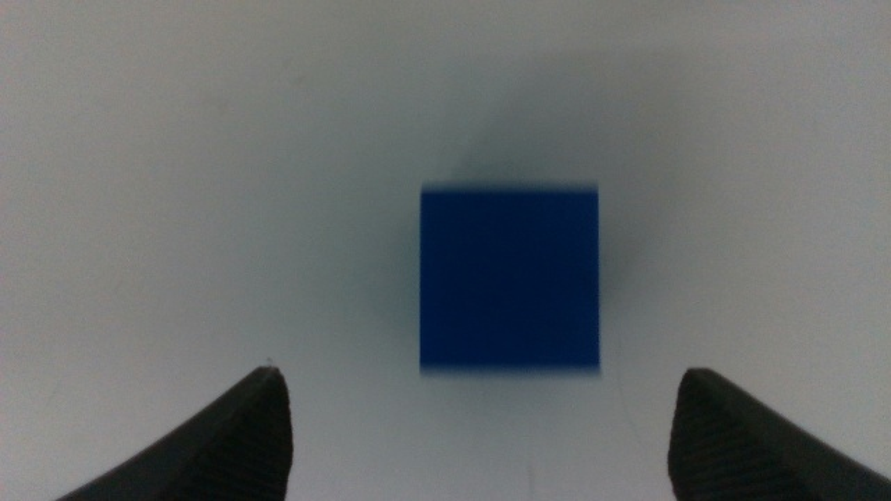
The blue cube sits 5.9 cm from the gripper's fingertips.
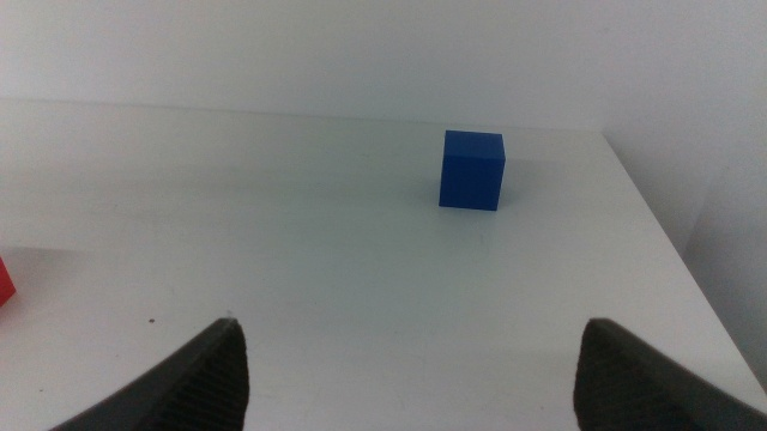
The red cube located at (5,278) sits 34.3 cm from the gripper's fingertips.
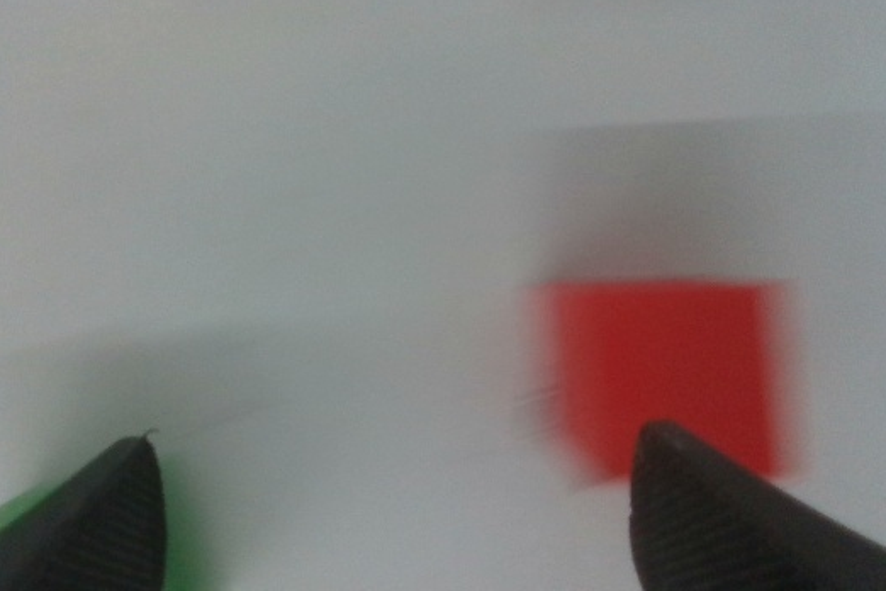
The red cube located at (666,379) sits 9.2 cm from the gripper's fingertips.
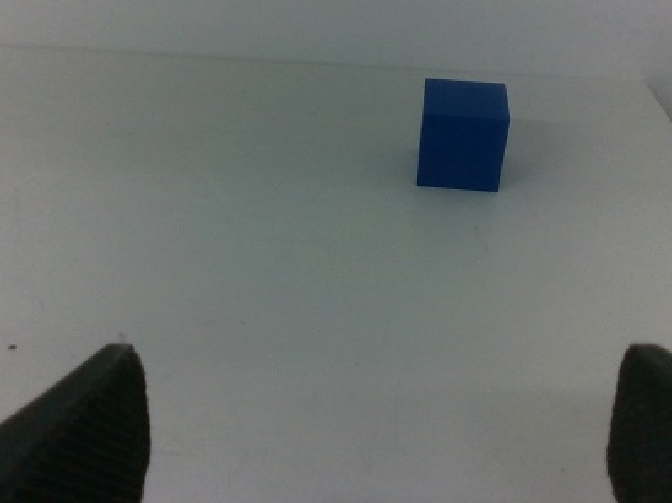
The blue cube sits 34.2 cm from the gripper's fingertips.
